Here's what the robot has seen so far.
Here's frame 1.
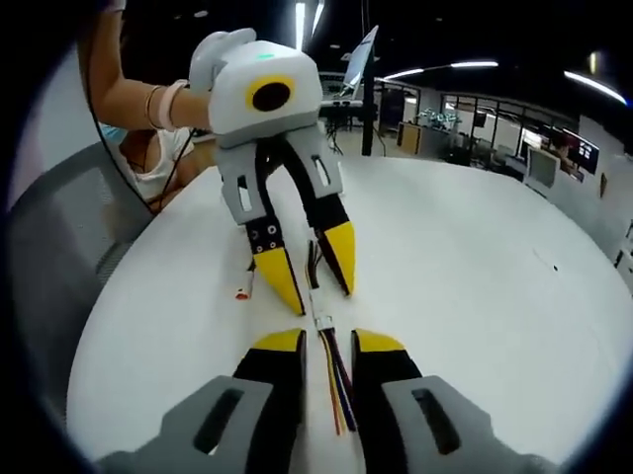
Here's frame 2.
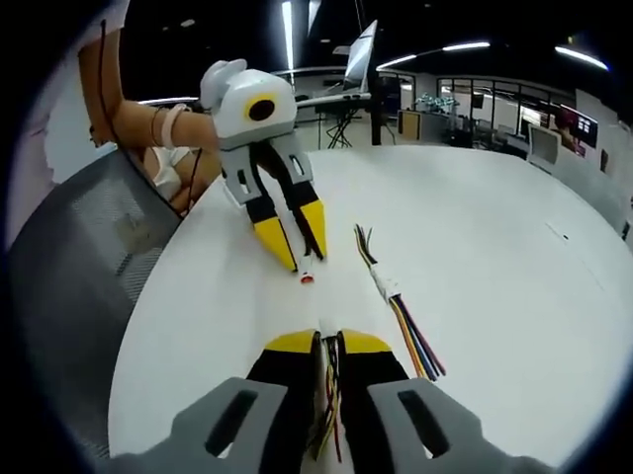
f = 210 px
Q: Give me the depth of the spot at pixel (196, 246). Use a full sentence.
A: The z-distance from the camera to the spot at pixel (196, 246) is 0.220 m.
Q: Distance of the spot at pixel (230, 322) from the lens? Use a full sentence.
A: The spot at pixel (230, 322) has a depth from the camera of 0.136 m.
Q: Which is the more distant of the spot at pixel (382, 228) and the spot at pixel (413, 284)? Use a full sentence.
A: Between the spot at pixel (382, 228) and the spot at pixel (413, 284), the greater distance from the camera belongs to the spot at pixel (382, 228).
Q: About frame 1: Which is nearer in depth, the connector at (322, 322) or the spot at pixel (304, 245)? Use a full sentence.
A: Depth-wise, of the connector at (322, 322) and the spot at pixel (304, 245), the nearer is the connector at (322, 322).
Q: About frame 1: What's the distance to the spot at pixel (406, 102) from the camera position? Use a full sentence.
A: The depth of the spot at pixel (406, 102) is 4.332 m.
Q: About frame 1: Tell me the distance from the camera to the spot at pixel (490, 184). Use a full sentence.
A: The image puts the spot at pixel (490, 184) at a depth of 0.454 m.
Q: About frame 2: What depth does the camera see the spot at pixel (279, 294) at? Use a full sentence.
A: The depth of the spot at pixel (279, 294) is 0.156 m.
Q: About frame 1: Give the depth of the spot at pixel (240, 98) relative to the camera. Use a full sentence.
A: The distance from the camera to the spot at pixel (240, 98) is 0.091 m.
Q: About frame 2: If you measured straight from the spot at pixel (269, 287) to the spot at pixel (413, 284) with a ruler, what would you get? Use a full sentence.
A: The straight-line distance between the spot at pixel (269, 287) and the spot at pixel (413, 284) is 0.116 m.
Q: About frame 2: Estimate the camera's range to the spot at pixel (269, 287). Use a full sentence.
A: The spot at pixel (269, 287) lies at roughly 0.163 m from the camera.
